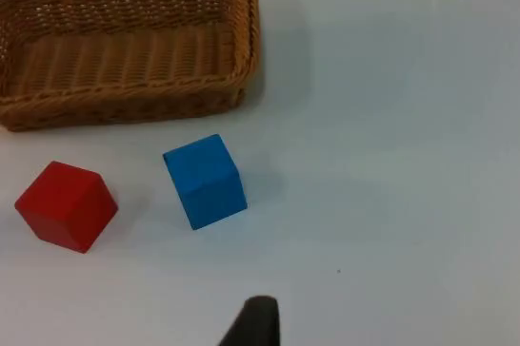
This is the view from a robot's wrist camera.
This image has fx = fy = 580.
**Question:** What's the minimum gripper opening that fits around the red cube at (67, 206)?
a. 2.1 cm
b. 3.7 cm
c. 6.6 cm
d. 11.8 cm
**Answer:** c

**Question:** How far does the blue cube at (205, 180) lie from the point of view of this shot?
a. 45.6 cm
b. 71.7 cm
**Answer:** a

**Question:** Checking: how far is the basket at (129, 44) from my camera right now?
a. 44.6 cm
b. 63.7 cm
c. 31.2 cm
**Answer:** b

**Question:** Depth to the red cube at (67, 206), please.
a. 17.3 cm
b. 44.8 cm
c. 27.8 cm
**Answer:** b

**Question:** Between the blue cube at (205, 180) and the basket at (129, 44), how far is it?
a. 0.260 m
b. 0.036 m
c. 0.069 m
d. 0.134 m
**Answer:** a

